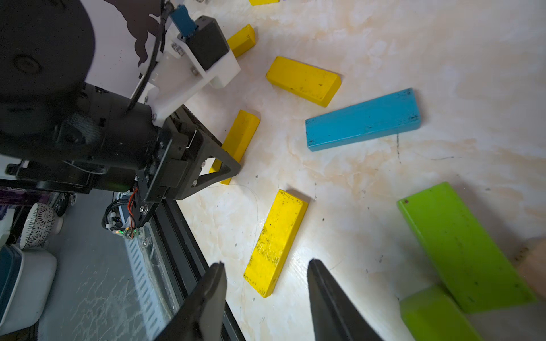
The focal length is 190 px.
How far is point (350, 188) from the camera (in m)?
0.174
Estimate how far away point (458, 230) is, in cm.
11.0
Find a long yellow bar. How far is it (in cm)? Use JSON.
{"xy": [276, 242], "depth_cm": 18.3}
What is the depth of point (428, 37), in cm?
17.0
